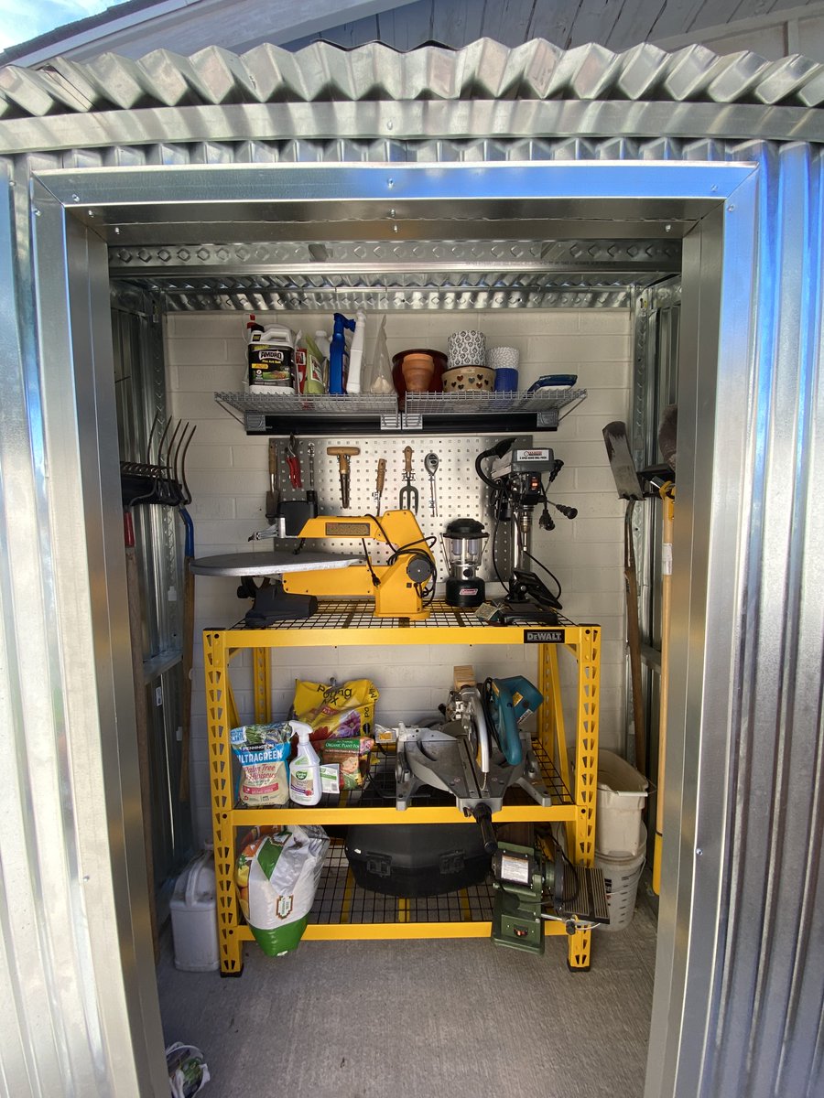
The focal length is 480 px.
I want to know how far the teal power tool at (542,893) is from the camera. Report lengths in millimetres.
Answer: ~1483 millimetres
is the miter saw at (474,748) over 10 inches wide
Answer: yes
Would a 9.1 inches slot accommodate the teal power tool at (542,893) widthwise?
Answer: no
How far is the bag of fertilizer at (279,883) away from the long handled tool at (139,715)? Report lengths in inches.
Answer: ~26.3 inches
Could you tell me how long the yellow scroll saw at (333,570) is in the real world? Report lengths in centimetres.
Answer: ~76.0 centimetres
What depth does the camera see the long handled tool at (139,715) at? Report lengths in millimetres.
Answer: ~1532 millimetres
